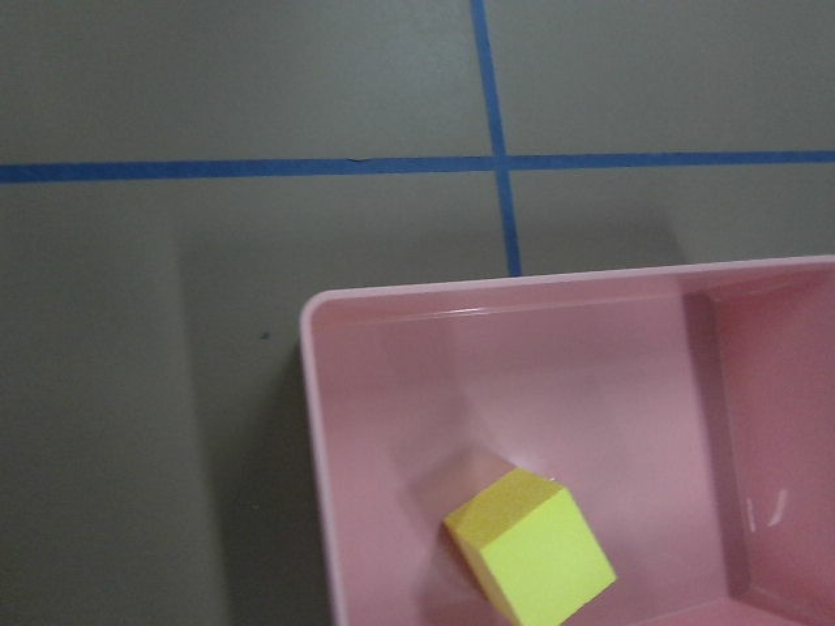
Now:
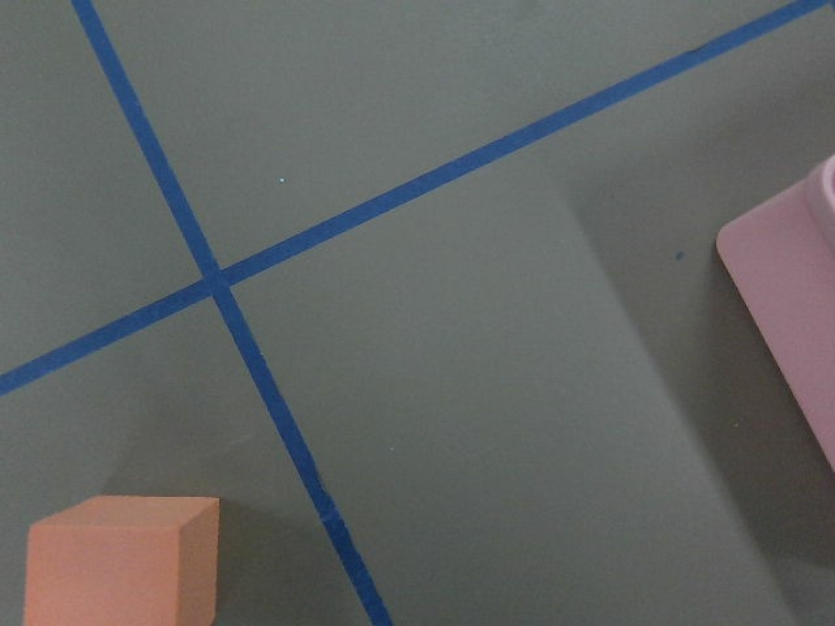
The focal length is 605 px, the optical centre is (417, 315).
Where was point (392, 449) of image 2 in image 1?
out of view
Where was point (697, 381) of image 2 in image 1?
[235, 453]
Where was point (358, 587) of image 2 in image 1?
out of view
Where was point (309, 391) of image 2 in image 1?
out of view
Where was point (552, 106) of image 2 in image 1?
[201, 156]
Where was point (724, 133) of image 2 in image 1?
[353, 242]
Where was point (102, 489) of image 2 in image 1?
out of view
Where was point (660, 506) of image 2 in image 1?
[149, 559]
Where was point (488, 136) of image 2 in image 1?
[125, 159]
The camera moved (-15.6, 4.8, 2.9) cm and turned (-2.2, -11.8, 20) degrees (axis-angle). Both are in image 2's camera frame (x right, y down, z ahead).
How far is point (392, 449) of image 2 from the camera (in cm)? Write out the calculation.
Same point in image 1: out of view, so can't triangulate
Depth: about 32.0 cm
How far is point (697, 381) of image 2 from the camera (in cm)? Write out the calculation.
Same point in image 1: (235, 453)
Lens distortion: small
With the camera's turn undone = (235, 453) rotated by (2.2, 11.8, -20) degrees = (414, 456)
Shift in x = 414 - 697 = -283 px
Pixels from centre = 414 - 417 = -3 px
Depth = (focal length * move right - pixels from centre * move ahead) / shift = (605 * (-15.6) - (-3) * 2.9) / (-283) = (-9438 - (-8.7)) / (-283) = -9429.3 / (-283) = 33.3 cm
